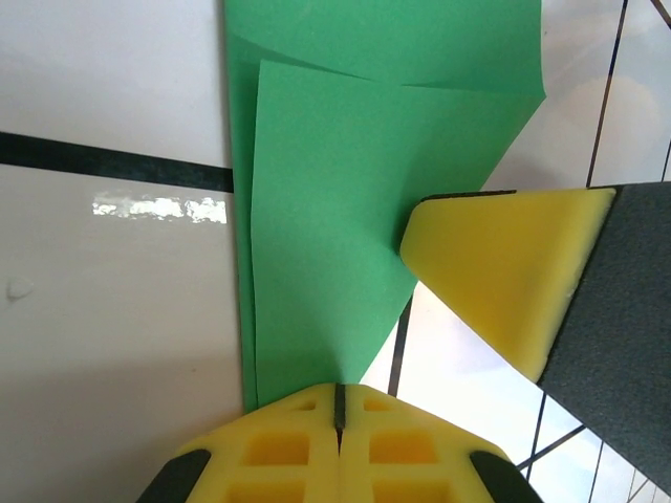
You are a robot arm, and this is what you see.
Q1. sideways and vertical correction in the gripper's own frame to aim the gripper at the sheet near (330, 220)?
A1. You'd move 0.2 centimetres to the left and 4.0 centimetres up.

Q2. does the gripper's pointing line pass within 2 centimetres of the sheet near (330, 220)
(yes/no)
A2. no

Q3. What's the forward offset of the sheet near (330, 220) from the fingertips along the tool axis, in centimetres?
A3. Roughly 1 centimetre.

